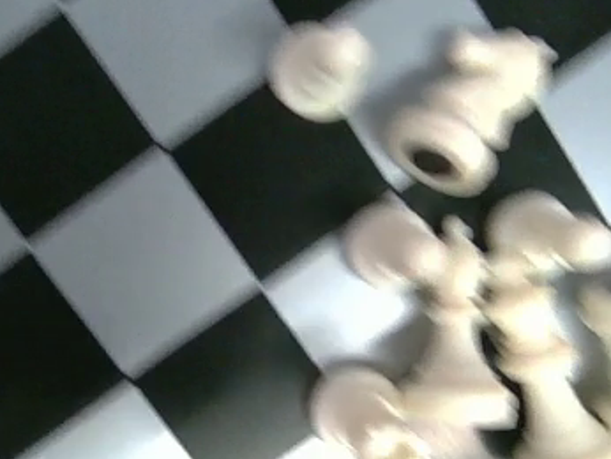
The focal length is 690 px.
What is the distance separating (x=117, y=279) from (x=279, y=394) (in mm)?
39

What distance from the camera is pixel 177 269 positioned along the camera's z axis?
131 millimetres

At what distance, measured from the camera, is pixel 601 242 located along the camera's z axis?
0.121 meters

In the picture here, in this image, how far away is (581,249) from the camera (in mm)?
121

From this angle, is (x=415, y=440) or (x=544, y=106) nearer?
(x=415, y=440)

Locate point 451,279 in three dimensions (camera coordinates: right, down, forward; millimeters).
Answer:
(27, 10, 133)

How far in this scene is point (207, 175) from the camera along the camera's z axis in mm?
131

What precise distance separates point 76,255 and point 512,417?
93 millimetres

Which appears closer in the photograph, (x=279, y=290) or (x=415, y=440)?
(x=415, y=440)

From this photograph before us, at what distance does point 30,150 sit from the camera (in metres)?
0.124

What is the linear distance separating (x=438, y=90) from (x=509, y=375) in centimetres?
5.4

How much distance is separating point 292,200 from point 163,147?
26 millimetres

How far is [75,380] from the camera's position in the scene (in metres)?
0.128

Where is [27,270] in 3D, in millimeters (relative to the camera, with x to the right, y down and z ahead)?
(-53, 8, 125)

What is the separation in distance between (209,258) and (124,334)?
0.022 meters

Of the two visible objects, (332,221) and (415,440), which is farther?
(332,221)

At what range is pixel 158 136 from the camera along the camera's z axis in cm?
12.9

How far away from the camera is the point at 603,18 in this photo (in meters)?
0.144

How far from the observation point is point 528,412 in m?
0.145

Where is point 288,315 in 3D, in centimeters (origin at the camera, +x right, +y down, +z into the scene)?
(-0.3, 1.7, 13.5)

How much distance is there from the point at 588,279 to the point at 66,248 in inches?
4.05
